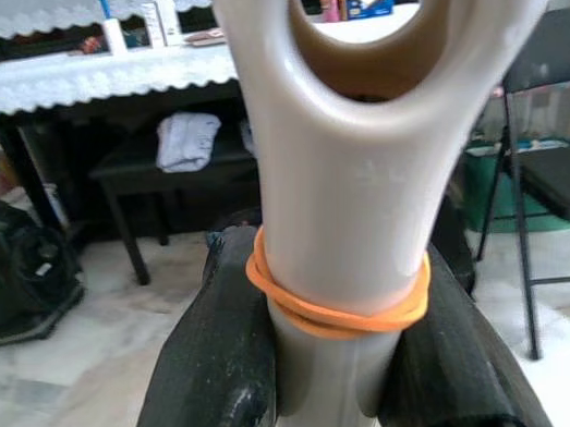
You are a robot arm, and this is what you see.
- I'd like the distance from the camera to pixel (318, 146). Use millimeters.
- approx. 63 mm
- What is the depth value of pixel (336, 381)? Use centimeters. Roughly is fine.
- approx. 7 cm
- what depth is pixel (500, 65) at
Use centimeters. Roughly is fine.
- approx. 6 cm
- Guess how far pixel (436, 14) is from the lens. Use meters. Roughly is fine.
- approx. 0.07 m
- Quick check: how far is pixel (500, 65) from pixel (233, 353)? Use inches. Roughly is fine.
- approx. 2 in
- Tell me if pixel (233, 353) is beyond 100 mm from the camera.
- no
